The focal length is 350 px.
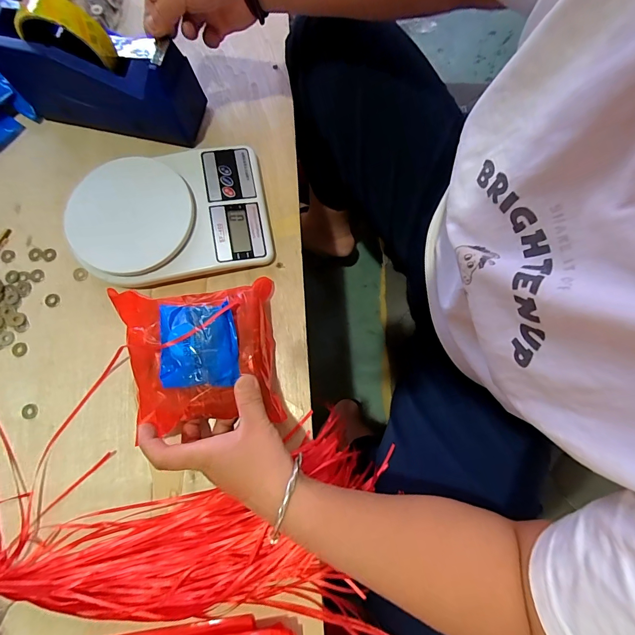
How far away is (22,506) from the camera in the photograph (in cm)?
35.0

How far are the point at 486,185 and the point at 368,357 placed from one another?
1.826ft

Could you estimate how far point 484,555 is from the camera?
0.248 meters

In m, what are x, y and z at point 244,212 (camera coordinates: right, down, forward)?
(-0.084, -0.120, 0.398)

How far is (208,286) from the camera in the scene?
40.3 cm

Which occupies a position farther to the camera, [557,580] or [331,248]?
[331,248]

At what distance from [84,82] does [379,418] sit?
0.715 meters

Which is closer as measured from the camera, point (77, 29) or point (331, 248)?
point (77, 29)

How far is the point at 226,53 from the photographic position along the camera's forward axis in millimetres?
459

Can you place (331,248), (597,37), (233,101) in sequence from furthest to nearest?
(331,248)
(233,101)
(597,37)

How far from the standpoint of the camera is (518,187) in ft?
0.768

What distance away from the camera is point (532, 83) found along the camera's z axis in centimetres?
21.6

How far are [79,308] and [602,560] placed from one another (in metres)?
0.498

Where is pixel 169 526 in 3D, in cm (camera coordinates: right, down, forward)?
(-14.5, 20.4, 34.0)

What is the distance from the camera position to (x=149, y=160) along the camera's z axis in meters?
0.391

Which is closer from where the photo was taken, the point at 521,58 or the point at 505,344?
the point at 521,58

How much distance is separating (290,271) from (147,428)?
8.37 inches

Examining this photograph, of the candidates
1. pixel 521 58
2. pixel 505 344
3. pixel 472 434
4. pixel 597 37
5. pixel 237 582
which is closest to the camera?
pixel 597 37

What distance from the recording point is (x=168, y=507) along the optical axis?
0.349 meters

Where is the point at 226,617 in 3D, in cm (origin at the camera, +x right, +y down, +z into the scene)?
(-8.7, 28.5, 33.0)

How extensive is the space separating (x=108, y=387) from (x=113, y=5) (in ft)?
1.636

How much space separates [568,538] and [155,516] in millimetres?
350

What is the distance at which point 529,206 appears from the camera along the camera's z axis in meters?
0.233
